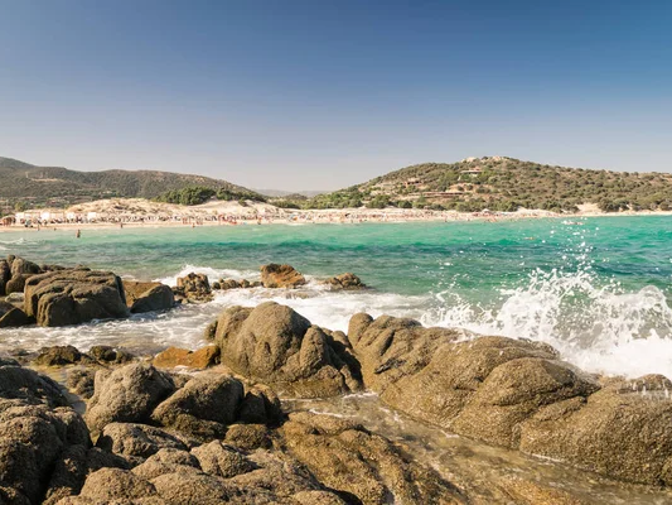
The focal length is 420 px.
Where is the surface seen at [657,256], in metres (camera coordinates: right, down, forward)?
(25.44, 0.36, 32.77)

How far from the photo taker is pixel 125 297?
1985 centimetres

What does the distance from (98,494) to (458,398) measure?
22.3 ft

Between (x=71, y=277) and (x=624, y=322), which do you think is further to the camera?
(x=71, y=277)

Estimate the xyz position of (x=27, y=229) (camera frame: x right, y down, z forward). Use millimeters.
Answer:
(-54538, -4089, 74981)

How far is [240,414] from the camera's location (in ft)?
26.3

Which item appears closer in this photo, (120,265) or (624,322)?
(624,322)

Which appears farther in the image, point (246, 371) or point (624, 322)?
point (624, 322)

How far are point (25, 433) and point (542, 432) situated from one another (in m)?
7.75

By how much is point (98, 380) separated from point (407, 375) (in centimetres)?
673

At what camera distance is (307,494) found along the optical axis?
4571 millimetres

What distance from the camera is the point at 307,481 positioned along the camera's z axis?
506cm

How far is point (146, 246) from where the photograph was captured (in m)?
49.9

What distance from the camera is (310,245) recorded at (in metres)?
49.9

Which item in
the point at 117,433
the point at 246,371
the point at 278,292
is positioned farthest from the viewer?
the point at 278,292

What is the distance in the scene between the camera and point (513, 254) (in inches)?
1480

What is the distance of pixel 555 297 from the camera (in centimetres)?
1778

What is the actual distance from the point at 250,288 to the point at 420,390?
54.8 ft

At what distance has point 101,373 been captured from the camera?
356 inches

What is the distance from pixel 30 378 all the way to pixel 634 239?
58861 millimetres

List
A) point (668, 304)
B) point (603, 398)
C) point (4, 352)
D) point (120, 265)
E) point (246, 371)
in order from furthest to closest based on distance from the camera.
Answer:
point (120, 265)
point (668, 304)
point (4, 352)
point (246, 371)
point (603, 398)

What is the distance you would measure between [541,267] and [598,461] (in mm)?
26093

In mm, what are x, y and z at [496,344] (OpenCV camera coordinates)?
(3616, 2068, 9409)
